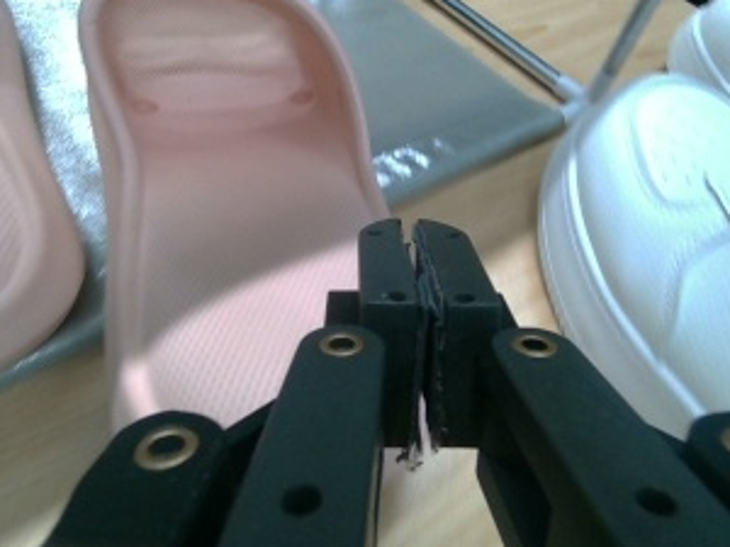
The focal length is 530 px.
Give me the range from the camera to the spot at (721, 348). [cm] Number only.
14.8

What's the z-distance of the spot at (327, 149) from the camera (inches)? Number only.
7.7

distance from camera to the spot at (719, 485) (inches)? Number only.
2.1

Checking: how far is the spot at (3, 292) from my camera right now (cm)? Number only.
14.6

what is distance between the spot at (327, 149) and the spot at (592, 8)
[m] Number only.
0.294

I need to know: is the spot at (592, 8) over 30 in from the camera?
no

